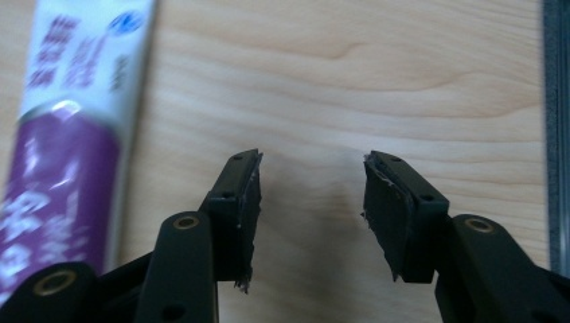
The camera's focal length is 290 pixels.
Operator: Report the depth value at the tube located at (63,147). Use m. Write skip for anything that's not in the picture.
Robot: 0.092 m
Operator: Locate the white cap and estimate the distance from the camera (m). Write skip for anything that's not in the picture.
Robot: skip
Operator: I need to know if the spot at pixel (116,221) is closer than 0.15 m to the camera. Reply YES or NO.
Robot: YES
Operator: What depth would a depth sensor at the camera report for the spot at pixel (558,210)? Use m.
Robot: 0.125 m
